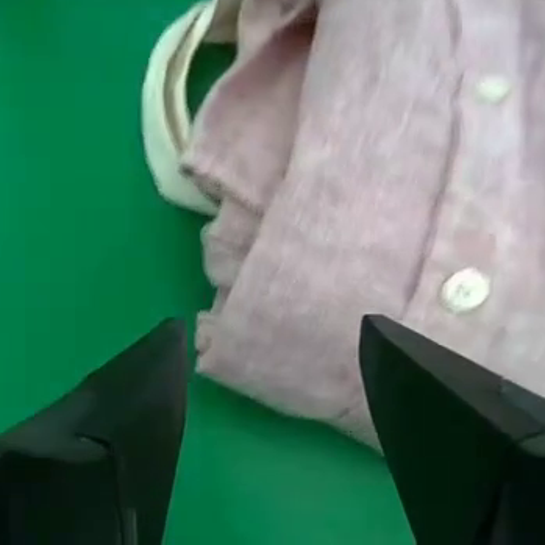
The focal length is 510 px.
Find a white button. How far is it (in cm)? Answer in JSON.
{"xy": [466, 289], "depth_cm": 17.3}
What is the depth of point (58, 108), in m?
0.273
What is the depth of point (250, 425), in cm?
20.9
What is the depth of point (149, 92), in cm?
25.6
